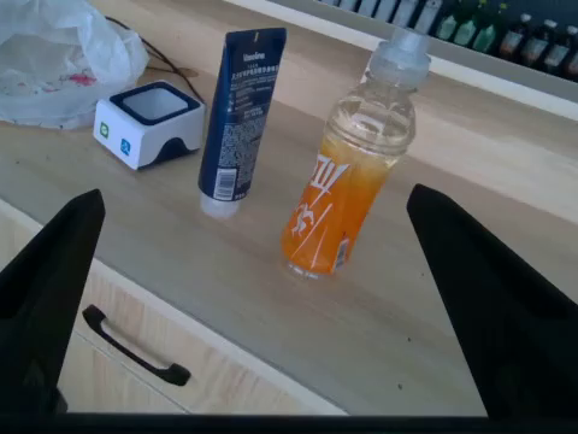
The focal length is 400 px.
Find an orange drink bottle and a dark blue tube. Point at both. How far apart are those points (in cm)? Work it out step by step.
Orange drink bottle: pixel (348, 162), depth ≈ 31.4 cm
Dark blue tube: pixel (240, 113), depth ≈ 36.7 cm
Gap in the image plane ≈ 9.9 cm
Depth gap = 36.7 - 31.4 = 5.3 cm
Straight-line distance = sqrt(gap in the image plane^2 + depth gap^2) = sqrt(9.9^2 + 5.3^2) = 11.2 cm
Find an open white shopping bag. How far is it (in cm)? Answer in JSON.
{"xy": [15, 60], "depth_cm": 65.7}
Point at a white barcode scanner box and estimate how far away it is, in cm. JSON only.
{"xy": [149, 122], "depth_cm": 46.9}
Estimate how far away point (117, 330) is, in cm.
40.9
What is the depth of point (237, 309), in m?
0.366
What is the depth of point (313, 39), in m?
0.656
